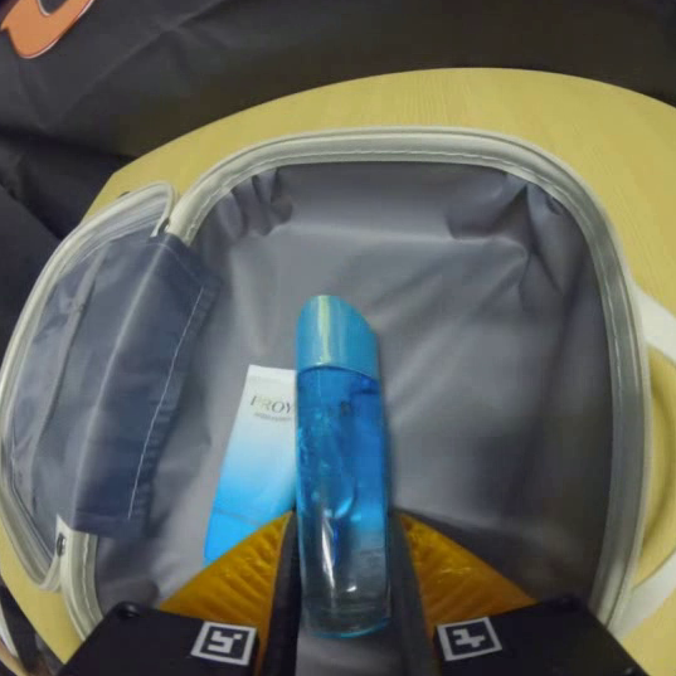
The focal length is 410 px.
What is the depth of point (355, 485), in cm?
15.4
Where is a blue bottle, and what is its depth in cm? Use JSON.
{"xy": [339, 447], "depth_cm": 15.9}
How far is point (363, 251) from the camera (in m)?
0.222
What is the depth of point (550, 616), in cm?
7.1
